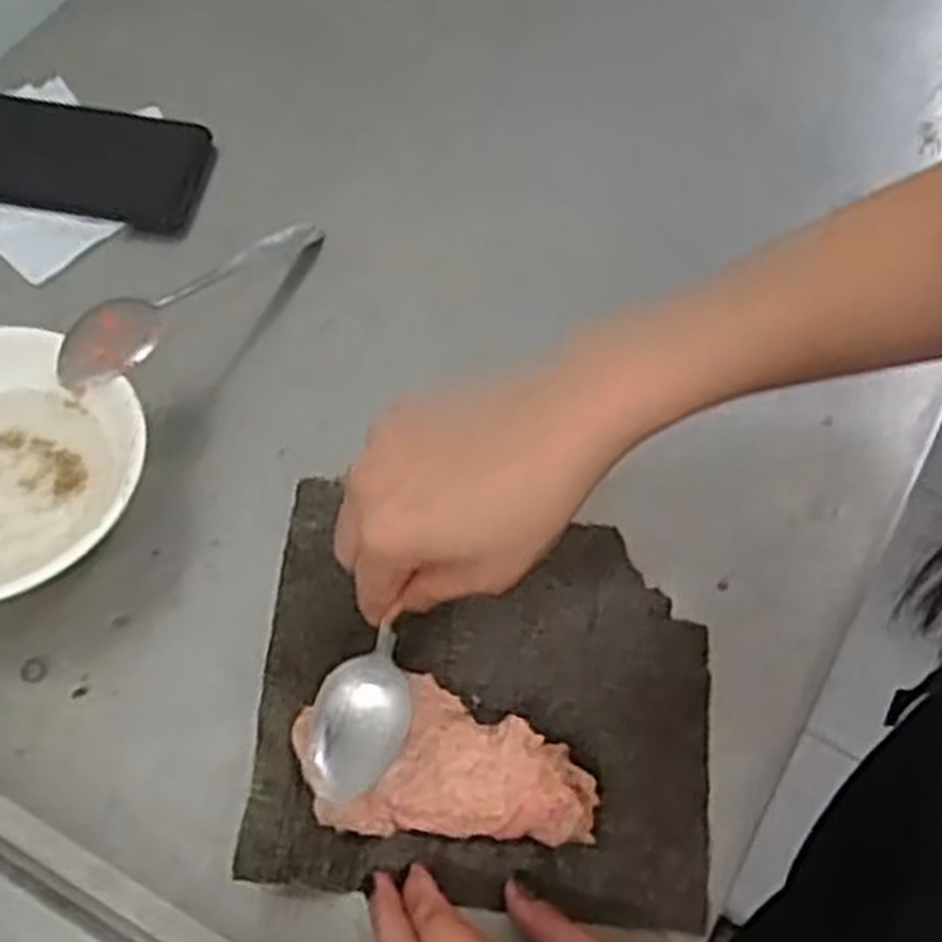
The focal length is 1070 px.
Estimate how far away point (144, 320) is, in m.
0.550
